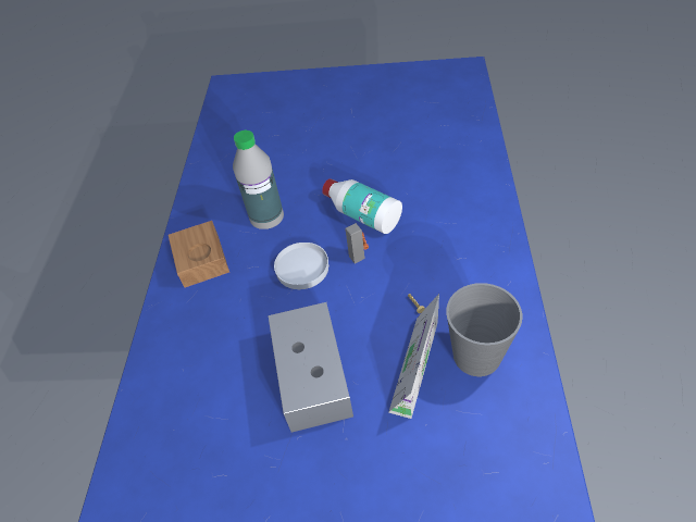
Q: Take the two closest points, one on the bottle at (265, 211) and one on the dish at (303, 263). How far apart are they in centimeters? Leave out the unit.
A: 7
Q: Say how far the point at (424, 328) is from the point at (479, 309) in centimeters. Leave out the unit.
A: 8
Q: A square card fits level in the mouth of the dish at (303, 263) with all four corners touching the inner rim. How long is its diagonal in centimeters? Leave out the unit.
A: 8
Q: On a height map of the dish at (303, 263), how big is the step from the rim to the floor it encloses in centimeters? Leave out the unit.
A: 1
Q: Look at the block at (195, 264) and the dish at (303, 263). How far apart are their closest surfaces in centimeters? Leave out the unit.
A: 8
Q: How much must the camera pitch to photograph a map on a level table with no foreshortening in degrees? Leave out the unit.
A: 40
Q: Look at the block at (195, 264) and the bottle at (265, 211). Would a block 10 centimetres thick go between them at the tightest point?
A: no
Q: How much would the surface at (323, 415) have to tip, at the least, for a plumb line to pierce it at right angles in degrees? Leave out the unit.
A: 90
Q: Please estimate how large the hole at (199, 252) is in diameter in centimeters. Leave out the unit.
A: 4
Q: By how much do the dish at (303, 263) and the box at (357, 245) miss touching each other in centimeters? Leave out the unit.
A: 3
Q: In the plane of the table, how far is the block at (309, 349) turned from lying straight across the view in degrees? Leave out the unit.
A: 77
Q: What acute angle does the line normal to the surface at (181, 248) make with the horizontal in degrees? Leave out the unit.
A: 90
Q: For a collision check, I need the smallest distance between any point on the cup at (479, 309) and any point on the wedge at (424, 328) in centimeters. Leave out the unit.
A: 2
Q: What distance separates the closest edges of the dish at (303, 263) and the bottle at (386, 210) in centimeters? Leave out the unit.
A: 7
